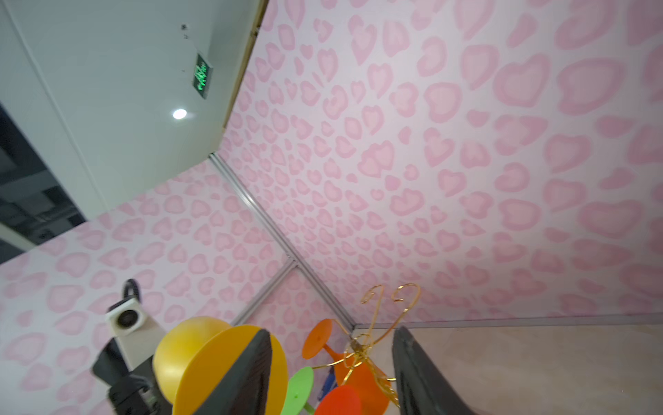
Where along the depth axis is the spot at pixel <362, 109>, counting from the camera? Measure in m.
0.55 m
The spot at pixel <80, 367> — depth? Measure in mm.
621 mm
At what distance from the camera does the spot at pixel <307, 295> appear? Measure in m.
1.03 m
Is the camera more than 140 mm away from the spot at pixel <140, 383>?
Yes
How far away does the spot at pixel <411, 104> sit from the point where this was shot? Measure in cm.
48 cm
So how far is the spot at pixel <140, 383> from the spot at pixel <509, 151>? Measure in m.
0.64 m
